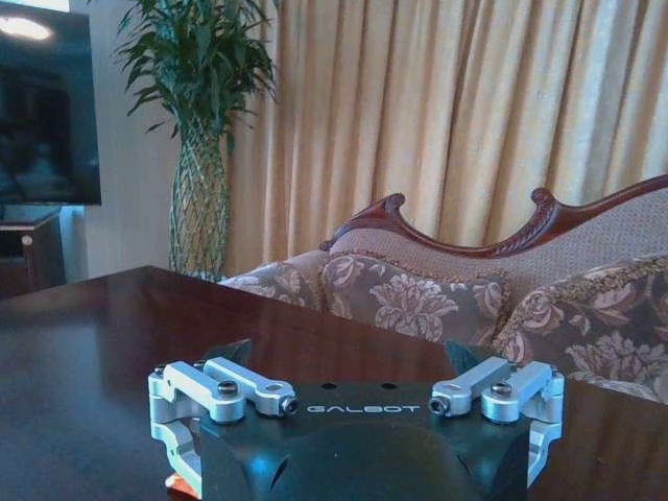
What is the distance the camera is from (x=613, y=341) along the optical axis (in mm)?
1188

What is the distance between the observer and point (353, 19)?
2.25 meters

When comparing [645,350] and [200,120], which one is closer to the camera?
[645,350]

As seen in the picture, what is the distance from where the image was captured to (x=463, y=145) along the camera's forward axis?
212.6 cm

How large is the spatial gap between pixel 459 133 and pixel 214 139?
1263mm

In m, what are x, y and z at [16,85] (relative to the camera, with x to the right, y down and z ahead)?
(-1.512, -0.812, 1.956)

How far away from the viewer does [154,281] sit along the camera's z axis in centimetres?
73.0

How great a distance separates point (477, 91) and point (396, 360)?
6.372 ft

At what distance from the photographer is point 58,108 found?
2050 mm

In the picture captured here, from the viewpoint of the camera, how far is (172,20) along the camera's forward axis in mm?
1813

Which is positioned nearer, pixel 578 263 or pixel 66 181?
pixel 578 263

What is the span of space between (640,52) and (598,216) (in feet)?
2.85

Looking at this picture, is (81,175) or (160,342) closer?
(160,342)

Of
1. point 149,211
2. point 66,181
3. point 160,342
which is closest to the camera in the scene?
point 160,342

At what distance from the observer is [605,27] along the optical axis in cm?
173.1

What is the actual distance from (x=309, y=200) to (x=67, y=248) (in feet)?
5.04

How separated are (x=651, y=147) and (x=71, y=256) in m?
3.13

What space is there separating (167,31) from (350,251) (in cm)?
131.5

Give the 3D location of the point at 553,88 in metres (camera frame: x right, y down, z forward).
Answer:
(1.032, -0.760, 1.864)

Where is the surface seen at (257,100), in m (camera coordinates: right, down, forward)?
(-0.460, -0.974, 2.600)

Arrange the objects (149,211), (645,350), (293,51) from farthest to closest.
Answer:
(149,211)
(293,51)
(645,350)

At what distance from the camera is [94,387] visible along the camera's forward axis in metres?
0.41

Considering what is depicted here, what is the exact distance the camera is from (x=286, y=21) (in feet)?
7.97
